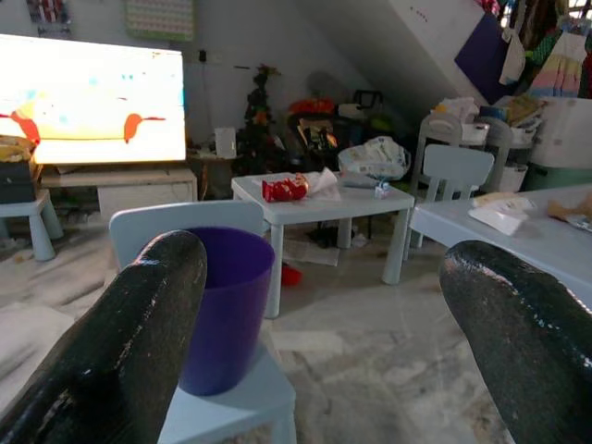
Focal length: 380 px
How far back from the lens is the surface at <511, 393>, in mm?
74
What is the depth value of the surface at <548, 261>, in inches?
19.6
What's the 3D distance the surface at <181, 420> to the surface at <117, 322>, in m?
0.832
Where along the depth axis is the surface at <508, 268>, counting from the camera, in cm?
8.1
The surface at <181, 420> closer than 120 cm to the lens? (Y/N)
Y
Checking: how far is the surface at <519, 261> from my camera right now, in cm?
8.5
